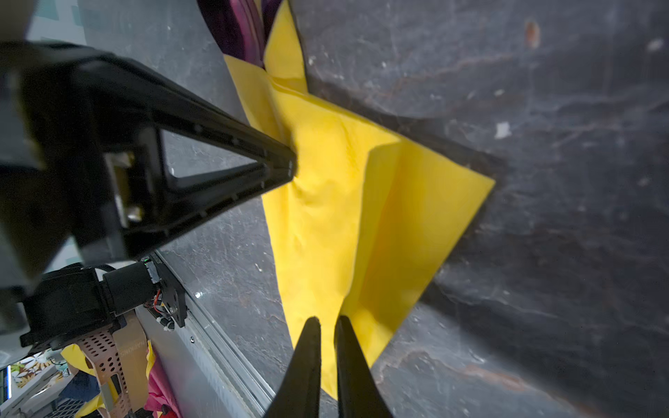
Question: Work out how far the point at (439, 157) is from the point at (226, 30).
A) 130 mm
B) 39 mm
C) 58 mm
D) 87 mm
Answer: A) 130 mm

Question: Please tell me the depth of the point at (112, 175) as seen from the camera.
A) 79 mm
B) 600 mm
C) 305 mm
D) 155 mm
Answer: A) 79 mm

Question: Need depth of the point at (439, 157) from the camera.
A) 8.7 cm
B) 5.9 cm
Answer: A) 8.7 cm

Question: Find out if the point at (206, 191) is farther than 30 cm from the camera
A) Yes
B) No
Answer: B) No

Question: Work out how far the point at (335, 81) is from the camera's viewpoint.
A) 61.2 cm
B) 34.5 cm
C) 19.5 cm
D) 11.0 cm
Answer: D) 11.0 cm

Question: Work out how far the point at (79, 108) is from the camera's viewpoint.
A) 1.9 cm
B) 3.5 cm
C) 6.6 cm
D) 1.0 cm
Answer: C) 6.6 cm

